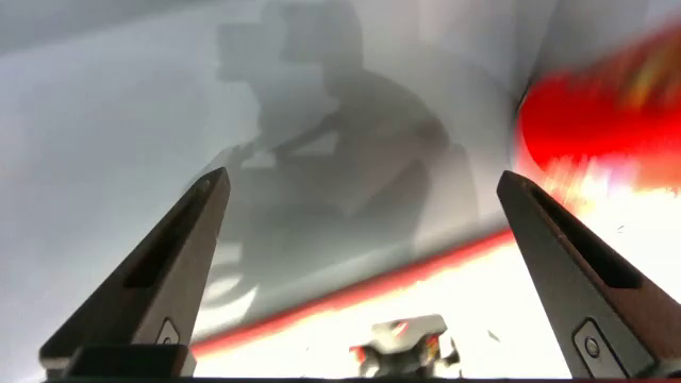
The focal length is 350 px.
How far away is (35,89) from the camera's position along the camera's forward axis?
0.14m

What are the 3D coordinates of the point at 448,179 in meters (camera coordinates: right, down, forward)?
(0.052, -0.010, 0.166)

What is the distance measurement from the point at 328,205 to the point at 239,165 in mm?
43

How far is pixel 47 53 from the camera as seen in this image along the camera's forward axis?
0.14m

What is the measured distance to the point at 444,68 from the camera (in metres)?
0.16

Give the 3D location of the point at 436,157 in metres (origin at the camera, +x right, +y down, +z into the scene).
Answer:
(0.046, -0.020, 0.163)

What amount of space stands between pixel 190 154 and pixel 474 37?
14.0 cm

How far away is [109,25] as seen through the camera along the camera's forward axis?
5.69 inches

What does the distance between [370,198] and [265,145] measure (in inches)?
2.12

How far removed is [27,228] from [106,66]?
0.249ft

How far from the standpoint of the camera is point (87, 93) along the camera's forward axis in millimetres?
146

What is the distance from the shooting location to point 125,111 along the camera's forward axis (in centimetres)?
14.8

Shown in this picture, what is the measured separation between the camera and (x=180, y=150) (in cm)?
14.9

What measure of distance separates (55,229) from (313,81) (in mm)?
127

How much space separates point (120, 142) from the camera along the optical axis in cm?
14.7

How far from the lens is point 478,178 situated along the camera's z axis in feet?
0.55

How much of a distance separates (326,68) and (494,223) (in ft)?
0.37

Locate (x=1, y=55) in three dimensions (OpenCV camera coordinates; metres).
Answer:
(-0.139, -0.060, 0.141)
